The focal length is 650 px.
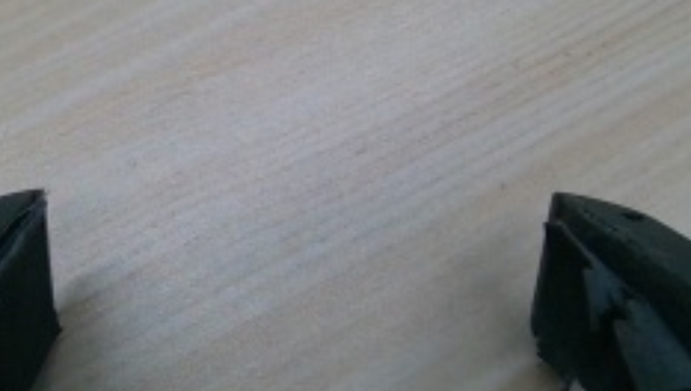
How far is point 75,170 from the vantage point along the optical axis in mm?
111

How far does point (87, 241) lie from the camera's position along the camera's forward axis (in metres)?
0.105

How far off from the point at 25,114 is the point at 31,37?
0.020 m

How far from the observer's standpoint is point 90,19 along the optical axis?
0.127 metres

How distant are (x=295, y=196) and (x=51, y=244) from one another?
4.3cm

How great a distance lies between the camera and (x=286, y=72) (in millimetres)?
128

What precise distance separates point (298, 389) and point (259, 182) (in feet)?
0.121

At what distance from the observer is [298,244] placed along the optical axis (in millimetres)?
110

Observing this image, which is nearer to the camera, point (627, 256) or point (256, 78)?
point (627, 256)

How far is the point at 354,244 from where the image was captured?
111 mm

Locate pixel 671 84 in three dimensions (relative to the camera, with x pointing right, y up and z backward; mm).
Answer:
(63, 22, -139)

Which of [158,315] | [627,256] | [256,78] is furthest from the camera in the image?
[256,78]

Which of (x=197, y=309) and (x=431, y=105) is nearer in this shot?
(x=197, y=309)

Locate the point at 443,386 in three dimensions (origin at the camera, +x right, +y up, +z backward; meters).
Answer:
(0.014, -0.029, -0.102)

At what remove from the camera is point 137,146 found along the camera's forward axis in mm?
115

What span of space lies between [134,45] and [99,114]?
0.018 metres

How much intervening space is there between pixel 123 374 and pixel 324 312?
1.31 inches

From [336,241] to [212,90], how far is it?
39 millimetres

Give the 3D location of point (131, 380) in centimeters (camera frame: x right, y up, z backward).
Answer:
(-3.3, -2.9, -9.5)

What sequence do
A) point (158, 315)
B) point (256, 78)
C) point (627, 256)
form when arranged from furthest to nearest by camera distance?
point (256, 78)
point (158, 315)
point (627, 256)

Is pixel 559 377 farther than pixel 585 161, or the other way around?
pixel 585 161

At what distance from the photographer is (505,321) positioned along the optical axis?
0.357ft

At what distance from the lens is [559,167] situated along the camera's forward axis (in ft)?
0.411
